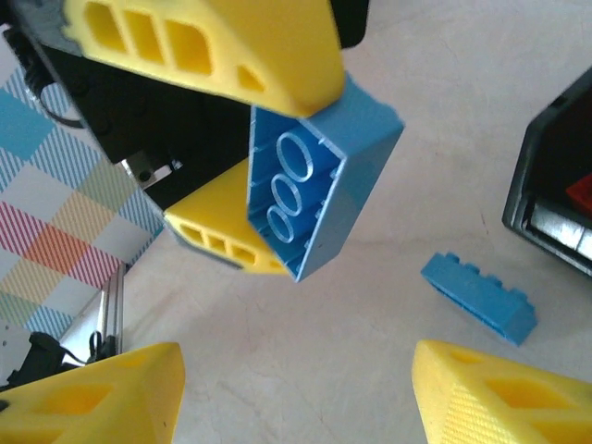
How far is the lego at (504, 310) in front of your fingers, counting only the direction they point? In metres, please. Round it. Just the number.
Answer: 0.09
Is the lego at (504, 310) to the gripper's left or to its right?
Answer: right
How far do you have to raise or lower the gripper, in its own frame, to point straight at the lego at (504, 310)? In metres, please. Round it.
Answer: down: 0.06
